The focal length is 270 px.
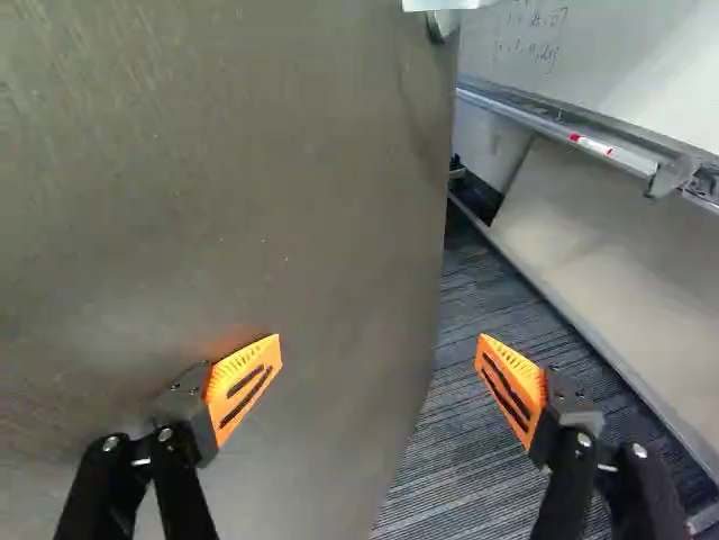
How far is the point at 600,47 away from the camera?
62.7 cm

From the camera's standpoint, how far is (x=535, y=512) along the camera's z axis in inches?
28.30

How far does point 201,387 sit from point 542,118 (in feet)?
3.571

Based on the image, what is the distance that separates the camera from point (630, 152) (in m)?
0.614

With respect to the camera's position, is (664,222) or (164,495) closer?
(164,495)

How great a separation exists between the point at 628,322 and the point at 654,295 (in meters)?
0.129

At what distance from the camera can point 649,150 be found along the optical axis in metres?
0.596

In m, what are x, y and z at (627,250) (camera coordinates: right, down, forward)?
(0.816, -0.099, 0.836)

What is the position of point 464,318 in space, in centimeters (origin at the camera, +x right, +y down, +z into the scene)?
(41.0, 16.3, 116.7)

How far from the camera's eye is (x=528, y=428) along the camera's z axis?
12.2cm

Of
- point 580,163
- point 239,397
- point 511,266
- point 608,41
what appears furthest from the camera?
point 511,266

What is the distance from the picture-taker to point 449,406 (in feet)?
3.065

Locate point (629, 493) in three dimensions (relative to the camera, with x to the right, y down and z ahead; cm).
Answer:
(9.3, 7.6, 9.2)

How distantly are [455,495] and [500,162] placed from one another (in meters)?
1.594

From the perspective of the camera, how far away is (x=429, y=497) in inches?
30.37

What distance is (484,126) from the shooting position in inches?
62.27

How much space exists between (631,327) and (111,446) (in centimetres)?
123.0

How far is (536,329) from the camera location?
109.0 centimetres

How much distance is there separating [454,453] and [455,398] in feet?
0.565

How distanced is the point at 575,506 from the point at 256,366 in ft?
0.516

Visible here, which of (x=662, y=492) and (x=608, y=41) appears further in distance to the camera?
(x=608, y=41)

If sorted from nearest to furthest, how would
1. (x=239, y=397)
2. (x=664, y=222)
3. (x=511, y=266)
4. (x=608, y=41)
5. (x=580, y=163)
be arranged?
(x=239, y=397) → (x=608, y=41) → (x=664, y=222) → (x=580, y=163) → (x=511, y=266)

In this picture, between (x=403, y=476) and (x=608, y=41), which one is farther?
(x=403, y=476)
